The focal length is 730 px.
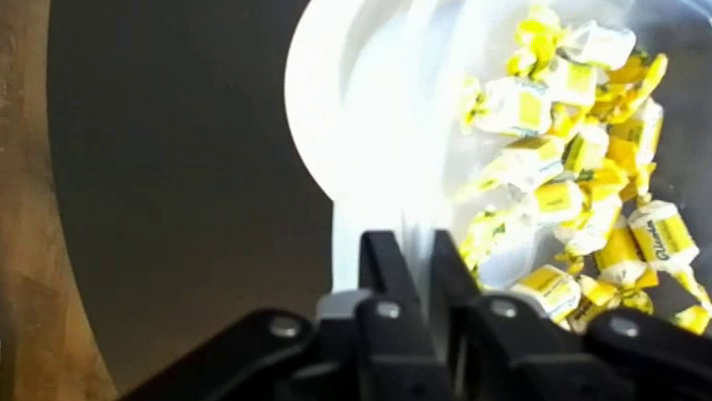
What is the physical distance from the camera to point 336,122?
0.372 meters

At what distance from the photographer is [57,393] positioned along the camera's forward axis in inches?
78.13

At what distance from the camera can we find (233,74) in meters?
0.463

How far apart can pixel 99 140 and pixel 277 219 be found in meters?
0.146

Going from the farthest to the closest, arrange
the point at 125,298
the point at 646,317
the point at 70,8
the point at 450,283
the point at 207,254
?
the point at 125,298 > the point at 207,254 > the point at 70,8 > the point at 450,283 > the point at 646,317

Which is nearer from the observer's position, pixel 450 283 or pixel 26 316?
pixel 450 283

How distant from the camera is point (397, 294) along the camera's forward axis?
14.2 centimetres

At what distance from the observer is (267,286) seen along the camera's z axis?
1.730ft

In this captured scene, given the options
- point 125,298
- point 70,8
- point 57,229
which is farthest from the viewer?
point 57,229

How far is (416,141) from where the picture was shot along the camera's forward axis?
0.168m

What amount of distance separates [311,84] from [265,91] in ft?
0.343

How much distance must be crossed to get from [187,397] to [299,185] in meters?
0.383

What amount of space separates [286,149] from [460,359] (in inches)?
13.55

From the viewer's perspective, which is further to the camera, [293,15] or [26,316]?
[26,316]

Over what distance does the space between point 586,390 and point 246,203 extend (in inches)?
16.39

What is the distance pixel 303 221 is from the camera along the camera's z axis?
19.46 inches

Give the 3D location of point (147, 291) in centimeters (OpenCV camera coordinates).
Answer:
(-16.7, 7.2, 56.8)

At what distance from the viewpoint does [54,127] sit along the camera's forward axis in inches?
20.77

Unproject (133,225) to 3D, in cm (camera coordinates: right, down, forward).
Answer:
(-17.0, 1.9, 54.3)

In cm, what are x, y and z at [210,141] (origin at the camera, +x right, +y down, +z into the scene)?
(-10.0, -4.0, 49.0)

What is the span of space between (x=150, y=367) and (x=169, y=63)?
273mm

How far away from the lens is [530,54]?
210mm

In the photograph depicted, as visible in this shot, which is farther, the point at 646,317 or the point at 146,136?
the point at 146,136
